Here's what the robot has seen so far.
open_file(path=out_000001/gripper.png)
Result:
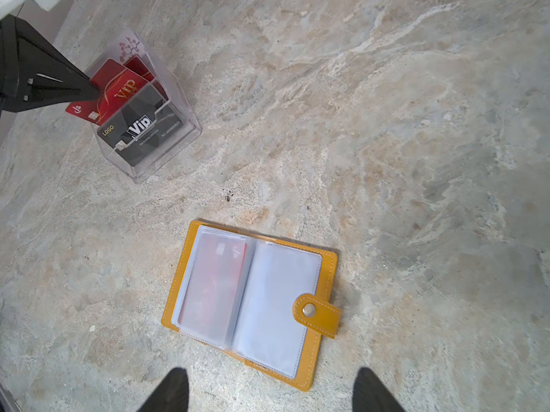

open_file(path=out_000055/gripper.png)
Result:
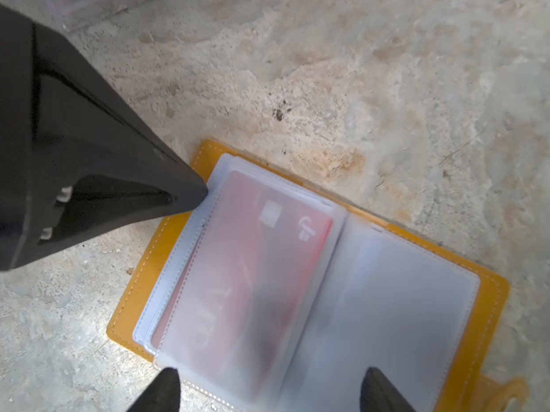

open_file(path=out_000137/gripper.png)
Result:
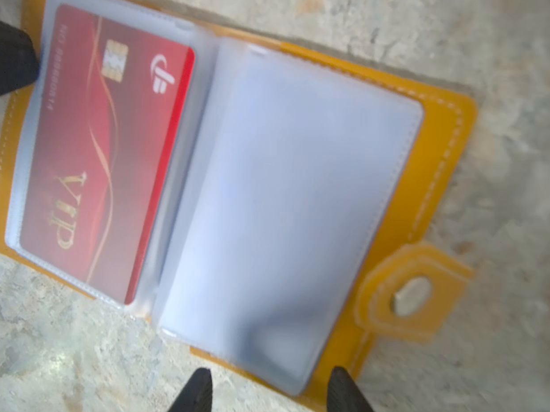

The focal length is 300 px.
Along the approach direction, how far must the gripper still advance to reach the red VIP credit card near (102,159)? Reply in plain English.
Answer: Roughly 0.041 m.
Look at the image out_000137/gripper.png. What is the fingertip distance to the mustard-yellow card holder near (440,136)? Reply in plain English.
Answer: My estimate: 0.089 m.
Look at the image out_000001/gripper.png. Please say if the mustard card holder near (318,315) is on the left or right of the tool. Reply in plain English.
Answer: Right, judging by the image.
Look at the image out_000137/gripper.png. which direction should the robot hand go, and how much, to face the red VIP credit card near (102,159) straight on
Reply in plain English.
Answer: Translate 0.055 m left and 0.057 m up.
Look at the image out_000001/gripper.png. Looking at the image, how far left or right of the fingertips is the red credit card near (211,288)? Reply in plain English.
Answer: 0.047 m left, roughly.
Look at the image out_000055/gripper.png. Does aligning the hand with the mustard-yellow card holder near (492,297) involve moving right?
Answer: yes
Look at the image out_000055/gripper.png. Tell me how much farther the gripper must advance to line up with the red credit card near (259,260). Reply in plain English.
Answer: 0.054 m or so.
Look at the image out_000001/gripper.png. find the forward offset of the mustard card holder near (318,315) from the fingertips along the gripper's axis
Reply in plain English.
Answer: It's 0.103 m.
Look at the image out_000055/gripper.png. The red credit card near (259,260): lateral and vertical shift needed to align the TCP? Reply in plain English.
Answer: Move 0.001 m left and 0.007 m up to align with the red credit card near (259,260).
